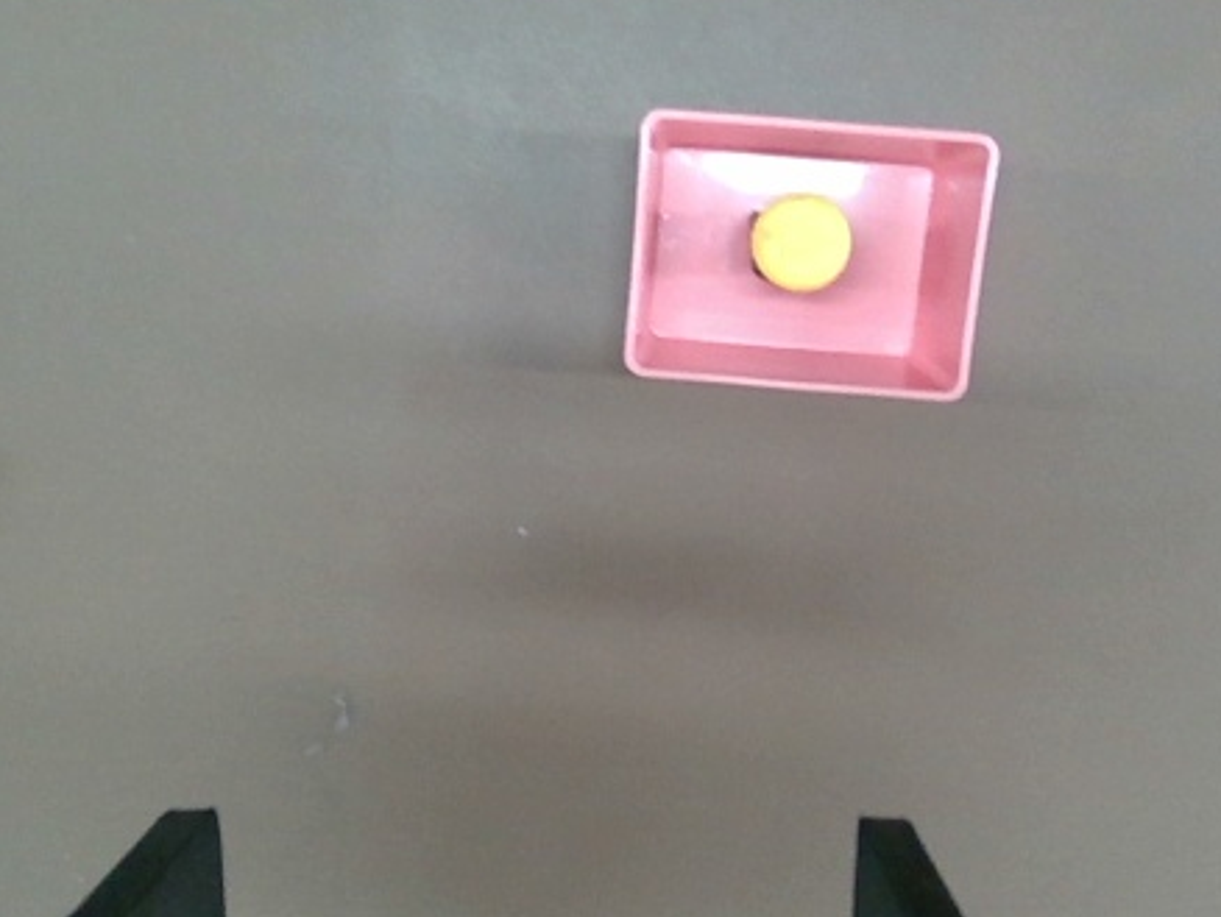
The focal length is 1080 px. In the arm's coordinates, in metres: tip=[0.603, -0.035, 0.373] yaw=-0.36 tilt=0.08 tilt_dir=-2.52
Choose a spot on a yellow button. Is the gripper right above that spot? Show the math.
Yellow button: pixel (801, 241)
Where the gripper would land: (624, 434)
Gap right in the picture: about 0.073 m
Gap up in the picture: about 0.093 m
Picture right, in the arm's axes = (cos(yaw), sin(yaw)) = (cos(-0.36), sin(-0.36)) = (0.936, -0.352)
Picture up, in the arm's axes = (-sin(yaw), cos(yaw)) = (0.352, 0.936)
Move = gap right * picture right + gap up * picture up = 0.073 * (0.936, -0.352) + 0.093 * (0.352, 0.936) = (0.101, 0.061) m
Goal = tip + move = (0.603, -0.035) + (0.101, 0.061) = (0.704, 0.026) m
Distance to move = sqrt(0.101^2 + 0.061^2) = 0.118 m
Lined up (within 0.02 m)? 0.118 >= 0.02, so no
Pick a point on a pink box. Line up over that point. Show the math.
Pink box: pixel (887, 335)
Where the gripper would land: (624, 434)
Gap right in the picture: about 0.127 m
Gap up in the picture: about 0.048 m
Picture right, in the arm's axes = (cos(yaw), sin(yaw)) = (cos(-0.36), sin(-0.36)) = (0.936, -0.352)
Picture up, in the arm's axes = (-sin(yaw), cos(yaw)) = (0.352, 0.936)
Move = gap right * picture right + gap up * picture up = 0.127 * (0.936, -0.352) + 0.048 * (0.352, 0.936) = (0.136, 0.000) m
Goal = tip + move = (0.603, -0.035) + (0.136, 0.000) = (0.739, -0.035) m
Distance to move = sqrt(0.136^2 + 0.000^2) = 0.136 m
Lined up to begin with (within 0.02 m)? 0.136 >= 0.02, so no
